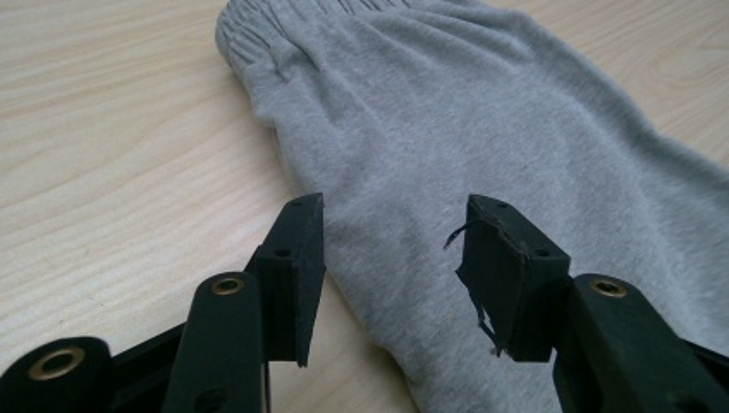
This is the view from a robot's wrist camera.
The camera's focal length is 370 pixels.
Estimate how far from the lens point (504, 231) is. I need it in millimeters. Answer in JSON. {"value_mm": 85}
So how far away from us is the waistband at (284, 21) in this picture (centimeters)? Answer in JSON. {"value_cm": 21.0}
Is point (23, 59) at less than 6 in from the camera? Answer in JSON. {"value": false}
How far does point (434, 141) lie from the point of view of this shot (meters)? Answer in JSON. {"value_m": 0.195}
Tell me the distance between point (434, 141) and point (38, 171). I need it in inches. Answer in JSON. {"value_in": 7.3}
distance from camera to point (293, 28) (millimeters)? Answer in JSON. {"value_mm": 207}
